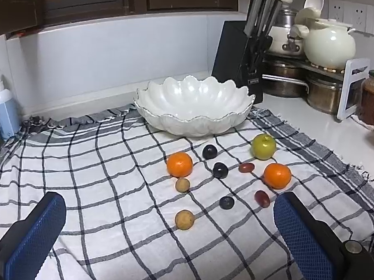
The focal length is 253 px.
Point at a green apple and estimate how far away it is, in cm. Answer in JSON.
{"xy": [263, 146], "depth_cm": 43.3}
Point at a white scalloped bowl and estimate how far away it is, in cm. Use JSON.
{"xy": [193, 105], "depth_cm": 67.7}
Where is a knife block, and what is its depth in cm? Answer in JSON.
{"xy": [240, 64], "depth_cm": 63.5}
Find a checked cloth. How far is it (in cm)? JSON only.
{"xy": [107, 212], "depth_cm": 34.9}
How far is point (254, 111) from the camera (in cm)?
64.1
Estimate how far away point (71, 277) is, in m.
0.241
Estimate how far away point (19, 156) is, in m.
0.487
